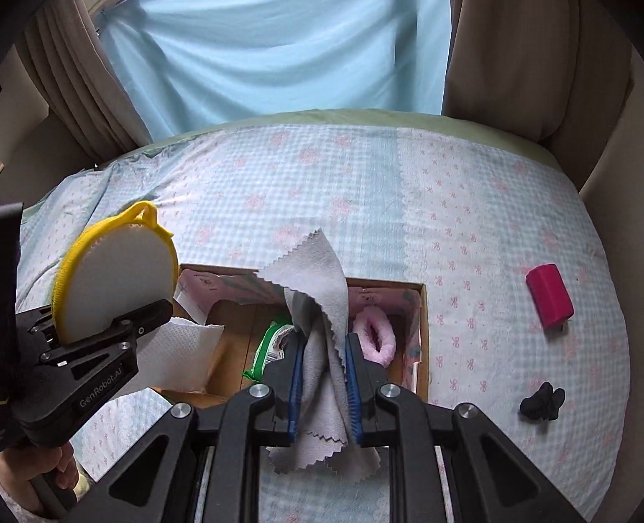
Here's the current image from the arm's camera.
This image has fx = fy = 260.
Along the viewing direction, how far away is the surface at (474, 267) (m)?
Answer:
Close to 0.366 m.
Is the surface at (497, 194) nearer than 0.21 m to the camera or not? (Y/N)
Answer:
N
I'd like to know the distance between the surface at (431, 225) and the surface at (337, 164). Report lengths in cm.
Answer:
That's roughly 23.0 cm.
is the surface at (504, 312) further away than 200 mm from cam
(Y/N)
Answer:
Y
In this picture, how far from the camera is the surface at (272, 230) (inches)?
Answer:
Roughly 17.7 in.
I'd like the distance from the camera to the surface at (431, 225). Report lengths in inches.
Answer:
That's 16.2 in.
